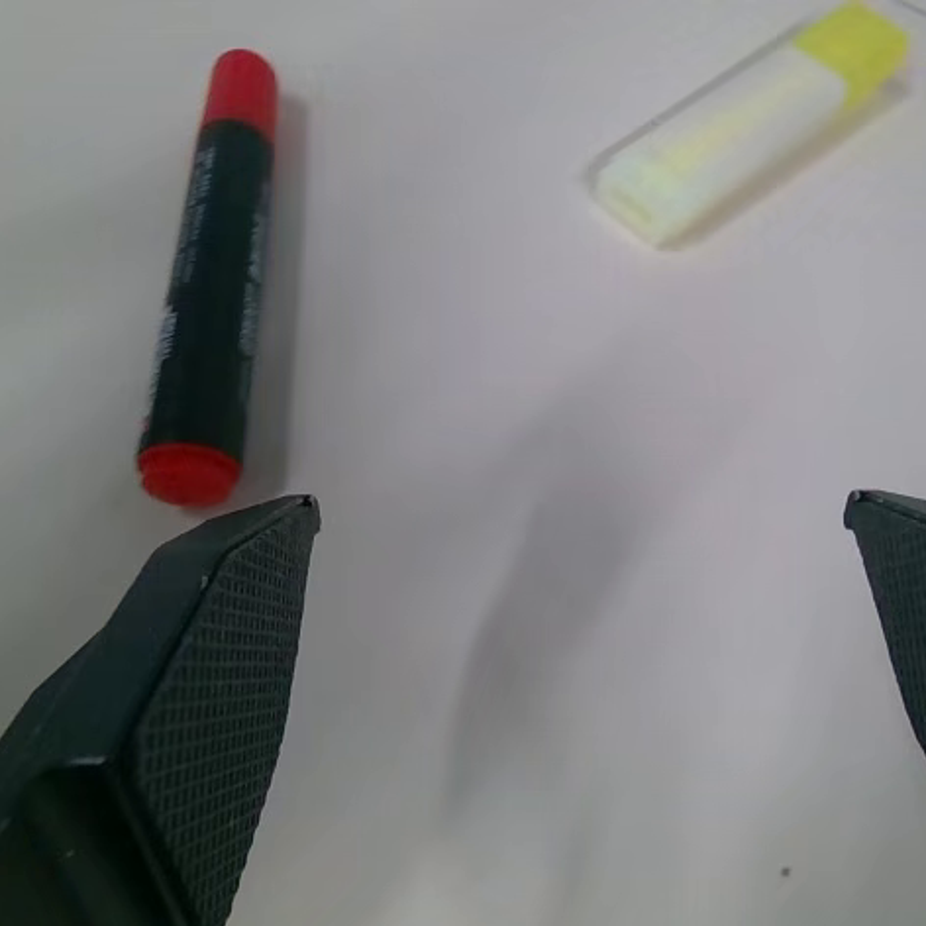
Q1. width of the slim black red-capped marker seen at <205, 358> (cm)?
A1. 1.7 cm

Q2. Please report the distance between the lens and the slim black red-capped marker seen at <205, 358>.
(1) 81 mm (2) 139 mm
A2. 2

